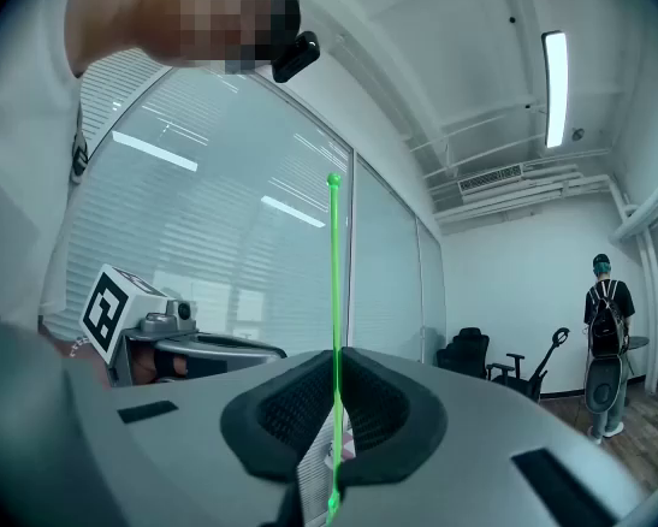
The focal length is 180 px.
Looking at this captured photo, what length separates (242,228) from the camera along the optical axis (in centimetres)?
61.0

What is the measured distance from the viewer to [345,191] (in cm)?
100.4

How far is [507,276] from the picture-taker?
1.890m

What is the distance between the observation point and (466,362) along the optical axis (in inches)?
57.66

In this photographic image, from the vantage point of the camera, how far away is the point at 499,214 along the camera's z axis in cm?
209.1

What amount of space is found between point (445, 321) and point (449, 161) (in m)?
2.217

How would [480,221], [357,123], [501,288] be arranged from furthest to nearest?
[480,221]
[501,288]
[357,123]

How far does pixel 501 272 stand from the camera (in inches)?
77.30

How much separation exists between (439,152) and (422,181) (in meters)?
0.495

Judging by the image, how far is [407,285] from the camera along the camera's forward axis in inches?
55.03

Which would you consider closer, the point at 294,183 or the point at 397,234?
the point at 294,183

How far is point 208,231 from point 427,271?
1.982 metres

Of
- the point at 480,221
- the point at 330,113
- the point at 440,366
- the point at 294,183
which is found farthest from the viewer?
the point at 480,221

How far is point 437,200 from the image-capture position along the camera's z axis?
2.626m

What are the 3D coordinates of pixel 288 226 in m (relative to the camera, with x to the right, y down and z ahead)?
(-0.170, -0.151, 0.735)

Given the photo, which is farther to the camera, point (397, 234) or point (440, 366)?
point (440, 366)

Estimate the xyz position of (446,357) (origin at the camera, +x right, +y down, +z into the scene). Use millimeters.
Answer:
(1258, 1048, 1618)

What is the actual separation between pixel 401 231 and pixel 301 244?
104.9 centimetres

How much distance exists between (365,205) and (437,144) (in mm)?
1826

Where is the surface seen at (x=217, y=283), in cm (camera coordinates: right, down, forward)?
(-35.8, 6.5, 53.6)

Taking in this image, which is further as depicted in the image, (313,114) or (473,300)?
(473,300)

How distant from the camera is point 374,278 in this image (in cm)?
106.8

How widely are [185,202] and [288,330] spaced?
22.37 inches
